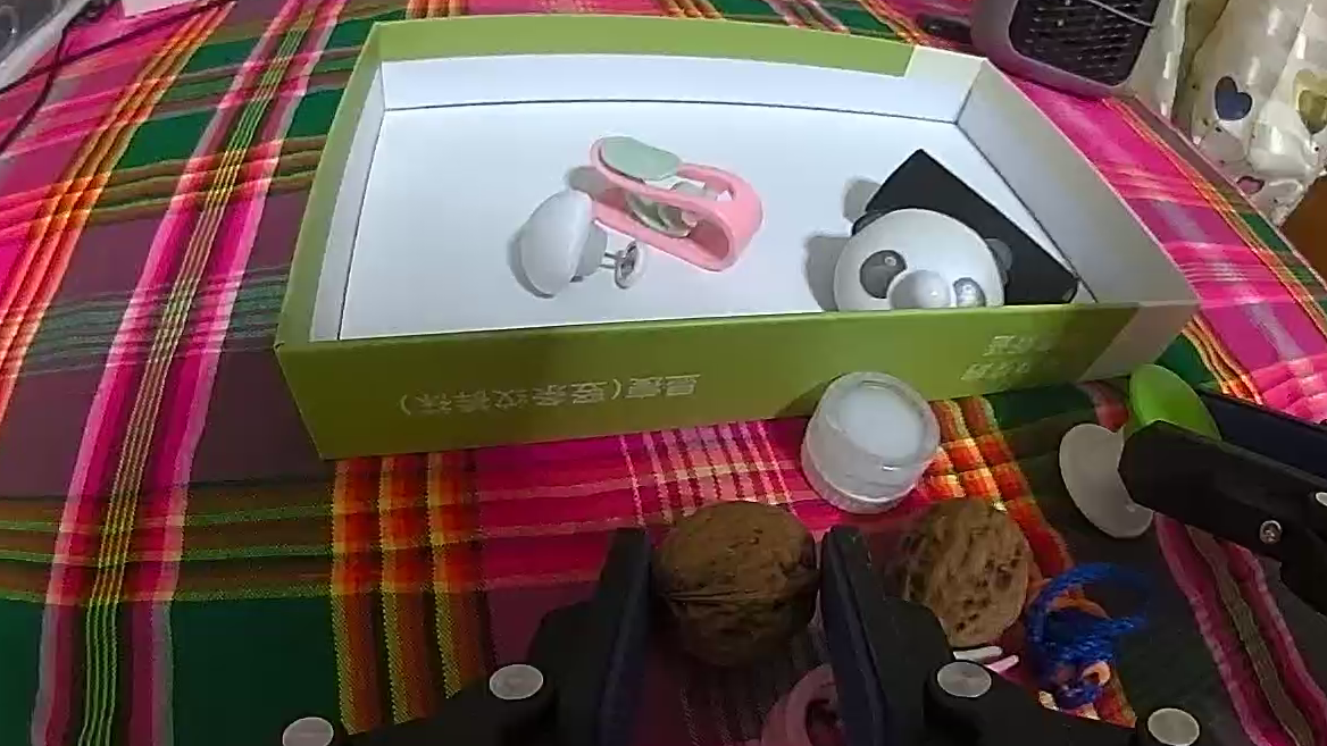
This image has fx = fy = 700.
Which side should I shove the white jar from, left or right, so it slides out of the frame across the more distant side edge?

right

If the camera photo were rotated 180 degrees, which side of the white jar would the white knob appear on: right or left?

right

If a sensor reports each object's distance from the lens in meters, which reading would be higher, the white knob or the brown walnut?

the white knob

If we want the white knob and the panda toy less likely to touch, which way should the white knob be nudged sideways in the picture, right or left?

left

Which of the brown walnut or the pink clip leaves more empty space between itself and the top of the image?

the brown walnut

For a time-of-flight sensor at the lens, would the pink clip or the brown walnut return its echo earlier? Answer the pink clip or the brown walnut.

the brown walnut

